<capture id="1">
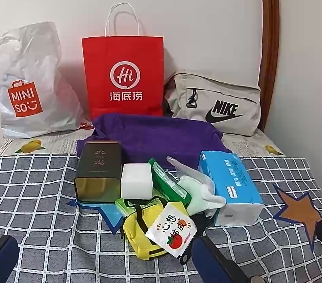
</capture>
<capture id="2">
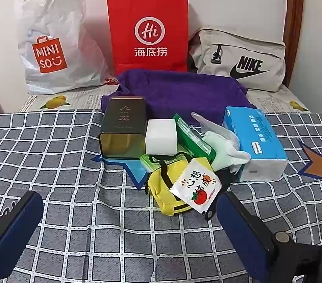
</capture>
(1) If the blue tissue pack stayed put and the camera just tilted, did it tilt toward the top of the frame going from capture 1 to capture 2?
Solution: No
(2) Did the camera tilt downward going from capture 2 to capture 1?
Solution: No
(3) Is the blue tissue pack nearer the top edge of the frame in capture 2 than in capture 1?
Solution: Yes
